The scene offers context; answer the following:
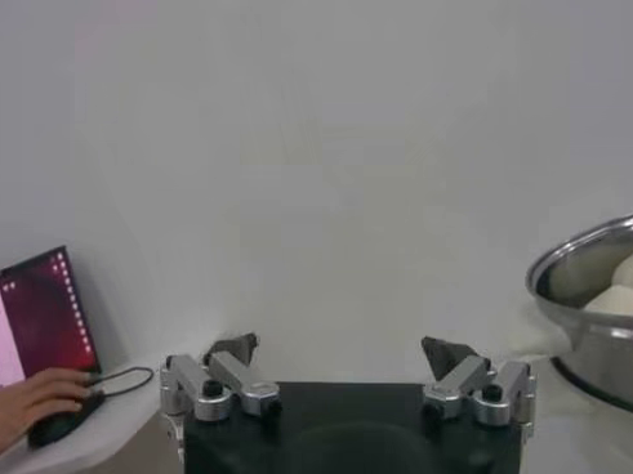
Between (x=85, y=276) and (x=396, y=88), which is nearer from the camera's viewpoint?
(x=396, y=88)

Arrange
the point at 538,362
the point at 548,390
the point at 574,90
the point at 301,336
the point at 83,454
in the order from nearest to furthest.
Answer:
1. the point at 548,390
2. the point at 538,362
3. the point at 83,454
4. the point at 574,90
5. the point at 301,336

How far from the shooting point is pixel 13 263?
862mm

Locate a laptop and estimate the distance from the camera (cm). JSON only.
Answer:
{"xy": [8, 329], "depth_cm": 85.4}

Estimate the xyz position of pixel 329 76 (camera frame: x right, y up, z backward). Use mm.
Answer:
(21, 260, -688)

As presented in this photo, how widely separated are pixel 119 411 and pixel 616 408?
55.5 cm

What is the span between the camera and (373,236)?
0.712 meters

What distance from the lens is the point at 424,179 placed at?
0.681 metres

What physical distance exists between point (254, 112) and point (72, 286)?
0.483 m

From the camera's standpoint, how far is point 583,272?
443 millimetres

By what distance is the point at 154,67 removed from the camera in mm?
744

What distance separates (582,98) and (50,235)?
960mm

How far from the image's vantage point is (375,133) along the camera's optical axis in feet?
2.252

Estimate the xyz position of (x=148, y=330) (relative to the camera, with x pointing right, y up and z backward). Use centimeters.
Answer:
(-32.3, -18.0, -82.2)

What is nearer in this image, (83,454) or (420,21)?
(83,454)

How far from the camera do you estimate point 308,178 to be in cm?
72.0

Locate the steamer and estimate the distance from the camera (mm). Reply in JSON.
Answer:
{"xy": [632, 348], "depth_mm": 278}

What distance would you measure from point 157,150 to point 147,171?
45 millimetres

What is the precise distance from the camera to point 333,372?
2.499ft
